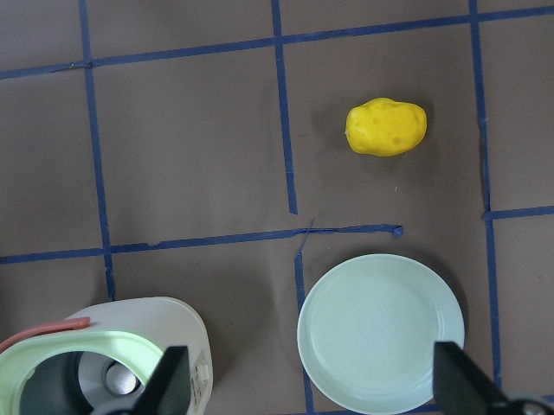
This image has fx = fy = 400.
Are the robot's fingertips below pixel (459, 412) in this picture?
no

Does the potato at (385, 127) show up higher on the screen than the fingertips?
yes

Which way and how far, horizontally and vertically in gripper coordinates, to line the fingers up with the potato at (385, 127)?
10.3 cm to the right / 11.9 cm up

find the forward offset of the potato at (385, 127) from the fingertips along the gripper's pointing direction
28.5 cm

